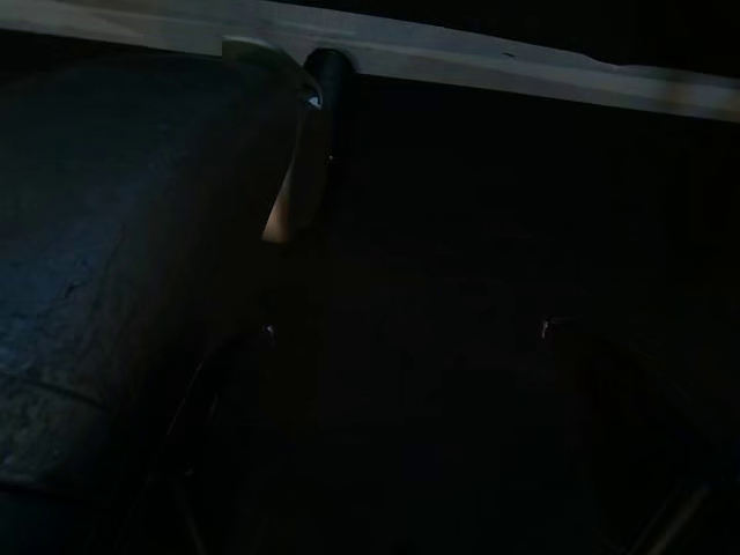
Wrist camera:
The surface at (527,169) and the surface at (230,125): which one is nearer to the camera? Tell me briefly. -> The surface at (230,125) is in front.
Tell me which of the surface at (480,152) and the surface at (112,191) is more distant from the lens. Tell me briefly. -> That's the surface at (480,152).
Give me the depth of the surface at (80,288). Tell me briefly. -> Depth: 7.7 centimeters.
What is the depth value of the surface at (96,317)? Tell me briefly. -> The surface at (96,317) sits about 7.6 centimeters away.
